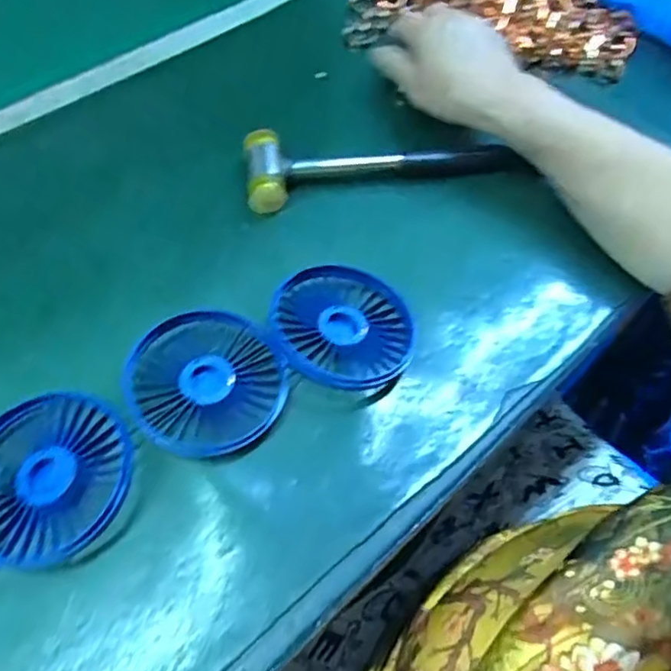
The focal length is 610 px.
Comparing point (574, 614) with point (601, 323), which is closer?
point (574, 614)

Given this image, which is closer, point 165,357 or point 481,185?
point 165,357

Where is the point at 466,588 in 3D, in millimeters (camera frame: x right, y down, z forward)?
(80, 153, 370)

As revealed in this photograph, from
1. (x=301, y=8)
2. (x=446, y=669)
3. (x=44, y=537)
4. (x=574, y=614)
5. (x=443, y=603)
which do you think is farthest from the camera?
(x=301, y=8)

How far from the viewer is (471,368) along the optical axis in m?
0.371

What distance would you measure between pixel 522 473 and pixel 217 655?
1.238ft

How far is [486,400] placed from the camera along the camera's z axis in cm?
36.0

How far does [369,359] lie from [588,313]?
151 millimetres

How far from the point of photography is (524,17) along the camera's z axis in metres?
0.519

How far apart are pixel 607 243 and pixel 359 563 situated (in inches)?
10.70

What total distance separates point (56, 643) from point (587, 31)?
582mm

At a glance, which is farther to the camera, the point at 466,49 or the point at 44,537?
the point at 466,49

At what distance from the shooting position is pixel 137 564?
0.306 meters

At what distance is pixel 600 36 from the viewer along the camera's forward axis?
0.516 metres

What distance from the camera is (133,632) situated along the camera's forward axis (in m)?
0.293

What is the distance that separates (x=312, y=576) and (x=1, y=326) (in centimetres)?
23.6

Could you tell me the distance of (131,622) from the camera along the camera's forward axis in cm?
29.6

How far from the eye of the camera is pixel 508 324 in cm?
38.8

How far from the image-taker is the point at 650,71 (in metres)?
0.524

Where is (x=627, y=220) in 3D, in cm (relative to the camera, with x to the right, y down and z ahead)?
(19.6, -7.8, 40.5)

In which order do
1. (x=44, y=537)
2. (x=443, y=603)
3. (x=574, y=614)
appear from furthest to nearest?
(x=443, y=603)
(x=44, y=537)
(x=574, y=614)

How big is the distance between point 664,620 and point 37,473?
29.5 centimetres

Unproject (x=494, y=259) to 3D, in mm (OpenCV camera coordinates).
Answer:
(108, -51, 412)
